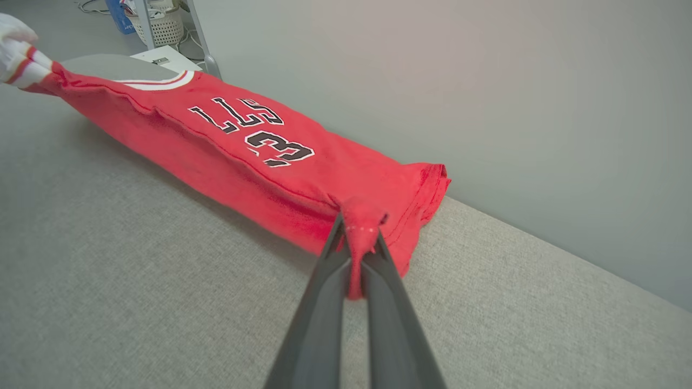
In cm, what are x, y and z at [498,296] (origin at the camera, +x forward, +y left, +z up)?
(22.1, -13.0, -8.7)

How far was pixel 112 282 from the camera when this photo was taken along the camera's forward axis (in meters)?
0.199

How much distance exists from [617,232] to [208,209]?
20.84 inches

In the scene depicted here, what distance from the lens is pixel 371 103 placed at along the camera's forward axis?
48.2cm

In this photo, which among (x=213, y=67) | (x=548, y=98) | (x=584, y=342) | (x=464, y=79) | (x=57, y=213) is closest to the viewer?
(x=584, y=342)

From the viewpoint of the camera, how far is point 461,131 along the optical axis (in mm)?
410

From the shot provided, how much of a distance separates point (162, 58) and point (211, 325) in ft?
3.419

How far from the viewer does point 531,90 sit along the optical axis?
1.057ft

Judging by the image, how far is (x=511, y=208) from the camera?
0.433 meters

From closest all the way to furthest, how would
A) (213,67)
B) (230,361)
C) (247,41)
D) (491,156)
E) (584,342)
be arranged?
1. (230,361)
2. (584,342)
3. (491,156)
4. (247,41)
5. (213,67)

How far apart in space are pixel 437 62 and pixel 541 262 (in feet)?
0.927

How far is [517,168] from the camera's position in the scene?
0.392 m

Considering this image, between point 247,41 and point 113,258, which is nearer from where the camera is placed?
point 113,258

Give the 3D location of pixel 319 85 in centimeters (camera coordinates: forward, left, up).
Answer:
(53.1, 5.0, 21.4)

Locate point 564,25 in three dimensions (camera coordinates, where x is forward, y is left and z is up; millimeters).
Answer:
(267, -232, 176)

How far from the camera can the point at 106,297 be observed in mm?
192

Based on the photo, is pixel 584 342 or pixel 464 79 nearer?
pixel 584 342

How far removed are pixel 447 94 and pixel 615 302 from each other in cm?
30.6

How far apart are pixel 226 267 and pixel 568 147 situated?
42.1 centimetres

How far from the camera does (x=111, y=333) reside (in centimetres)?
17.7

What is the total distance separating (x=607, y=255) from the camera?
38.5cm

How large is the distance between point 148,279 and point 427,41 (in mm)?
413

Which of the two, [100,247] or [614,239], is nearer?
[100,247]
